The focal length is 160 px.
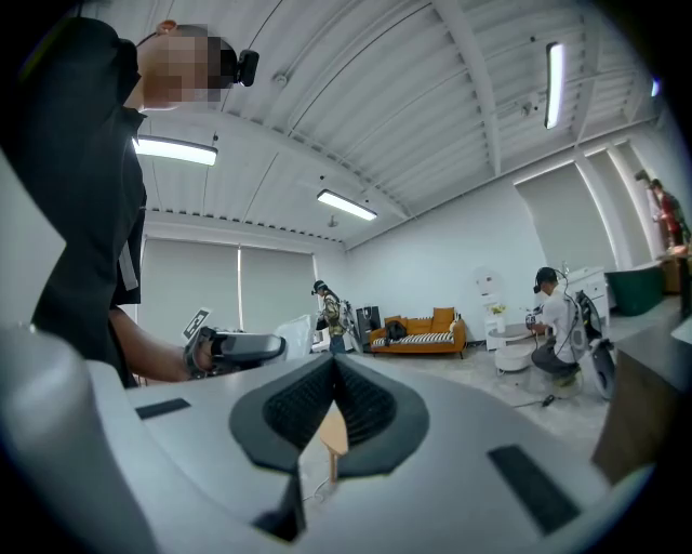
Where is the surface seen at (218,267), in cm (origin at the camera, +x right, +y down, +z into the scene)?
(-209.8, -15.7, 249.2)

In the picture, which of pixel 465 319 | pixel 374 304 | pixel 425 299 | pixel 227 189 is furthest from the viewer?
pixel 374 304

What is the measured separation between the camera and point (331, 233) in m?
3.754

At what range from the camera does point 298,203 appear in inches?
99.97

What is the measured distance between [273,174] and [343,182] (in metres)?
0.991

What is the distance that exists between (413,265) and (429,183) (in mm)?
1593

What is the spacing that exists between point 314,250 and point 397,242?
1942 mm

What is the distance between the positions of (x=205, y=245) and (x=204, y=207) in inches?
27.29

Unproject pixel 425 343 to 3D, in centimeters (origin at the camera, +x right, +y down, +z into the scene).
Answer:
(139.5, 107.4, 233.1)

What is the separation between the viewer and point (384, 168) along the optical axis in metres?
2.013

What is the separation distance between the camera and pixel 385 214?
325.2 centimetres

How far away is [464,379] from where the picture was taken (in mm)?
1422

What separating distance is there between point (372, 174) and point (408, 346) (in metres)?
2.804

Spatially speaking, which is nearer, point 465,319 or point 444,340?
point 444,340

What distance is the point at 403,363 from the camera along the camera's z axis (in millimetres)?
2453

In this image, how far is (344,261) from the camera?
4440mm

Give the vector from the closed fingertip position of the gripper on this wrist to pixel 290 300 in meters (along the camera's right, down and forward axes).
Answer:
(-0.987, 0.433, 3.161)

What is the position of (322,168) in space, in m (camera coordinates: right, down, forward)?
(-0.187, -1.285, 1.721)

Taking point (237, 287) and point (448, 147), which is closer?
point (448, 147)

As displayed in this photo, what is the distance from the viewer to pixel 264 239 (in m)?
3.106

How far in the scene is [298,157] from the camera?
1.510 meters

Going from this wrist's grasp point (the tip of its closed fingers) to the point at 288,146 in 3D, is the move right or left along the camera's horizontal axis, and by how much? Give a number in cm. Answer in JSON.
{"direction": "left", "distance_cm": 50.5}

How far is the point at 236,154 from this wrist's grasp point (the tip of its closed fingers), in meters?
2.219

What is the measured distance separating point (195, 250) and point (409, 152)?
3623 mm

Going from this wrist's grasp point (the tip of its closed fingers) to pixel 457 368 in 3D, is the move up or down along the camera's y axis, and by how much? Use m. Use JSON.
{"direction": "down", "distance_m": 1.172}

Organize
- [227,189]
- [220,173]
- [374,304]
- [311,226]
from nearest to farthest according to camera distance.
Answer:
[220,173], [227,189], [311,226], [374,304]
